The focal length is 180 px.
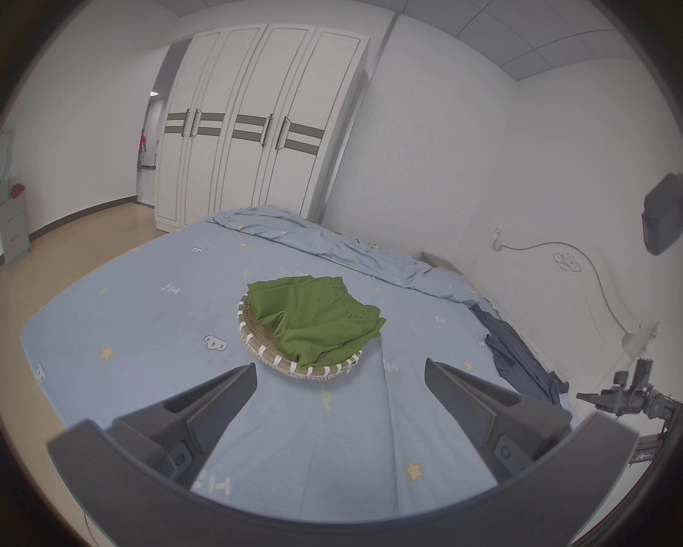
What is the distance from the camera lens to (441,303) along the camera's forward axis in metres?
0.884

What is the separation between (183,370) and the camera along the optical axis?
244mm

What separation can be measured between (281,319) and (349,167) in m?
1.689

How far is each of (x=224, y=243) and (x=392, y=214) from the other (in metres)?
1.560

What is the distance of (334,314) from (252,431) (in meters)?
0.285

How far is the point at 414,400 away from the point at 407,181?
1815mm

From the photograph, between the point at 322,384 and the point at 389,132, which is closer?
the point at 322,384

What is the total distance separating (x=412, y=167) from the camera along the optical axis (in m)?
1.572

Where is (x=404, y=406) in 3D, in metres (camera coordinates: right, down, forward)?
(0.138, 0.287, 0.335)

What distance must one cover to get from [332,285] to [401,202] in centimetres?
159.4

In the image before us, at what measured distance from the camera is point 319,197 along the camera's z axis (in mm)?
1603

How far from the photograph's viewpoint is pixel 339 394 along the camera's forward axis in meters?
0.326

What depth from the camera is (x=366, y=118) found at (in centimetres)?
138.4

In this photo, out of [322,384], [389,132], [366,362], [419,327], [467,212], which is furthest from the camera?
[467,212]

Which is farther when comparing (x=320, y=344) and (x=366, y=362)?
(x=366, y=362)

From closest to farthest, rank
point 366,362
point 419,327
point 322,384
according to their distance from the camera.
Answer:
point 322,384 < point 366,362 < point 419,327

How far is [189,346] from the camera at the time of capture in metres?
0.288

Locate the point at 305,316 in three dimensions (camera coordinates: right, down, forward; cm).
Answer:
(-8.2, 9.8, 41.2)

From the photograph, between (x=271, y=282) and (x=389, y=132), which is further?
(x=389, y=132)

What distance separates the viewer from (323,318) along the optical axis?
41.2 cm

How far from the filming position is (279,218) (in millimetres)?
1038

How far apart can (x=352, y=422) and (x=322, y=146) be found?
4.672 ft

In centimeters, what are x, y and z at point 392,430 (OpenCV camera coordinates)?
(9.9, 29.8, 28.0)
